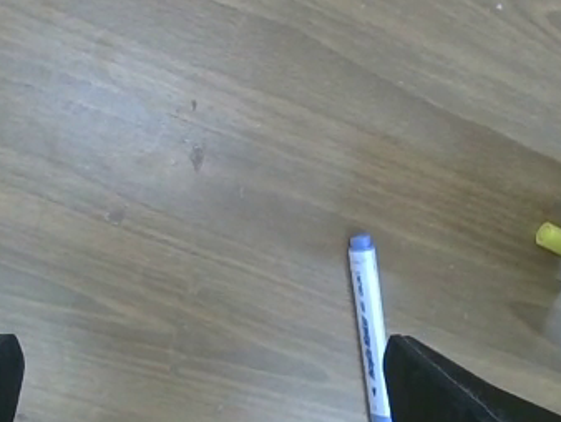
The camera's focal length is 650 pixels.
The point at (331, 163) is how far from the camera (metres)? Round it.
0.33 m

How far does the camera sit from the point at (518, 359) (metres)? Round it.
0.36 m

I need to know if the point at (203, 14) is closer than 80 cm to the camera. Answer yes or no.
yes

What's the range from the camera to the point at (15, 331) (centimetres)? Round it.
29 cm

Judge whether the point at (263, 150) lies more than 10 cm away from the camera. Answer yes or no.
yes

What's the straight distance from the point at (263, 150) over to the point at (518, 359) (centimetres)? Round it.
18 cm

